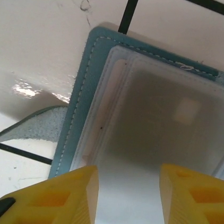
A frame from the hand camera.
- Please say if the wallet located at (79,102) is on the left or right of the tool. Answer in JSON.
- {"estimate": "left"}
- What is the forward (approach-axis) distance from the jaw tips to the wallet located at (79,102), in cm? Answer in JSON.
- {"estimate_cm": 2}
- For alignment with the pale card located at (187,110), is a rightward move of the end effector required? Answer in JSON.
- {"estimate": true}
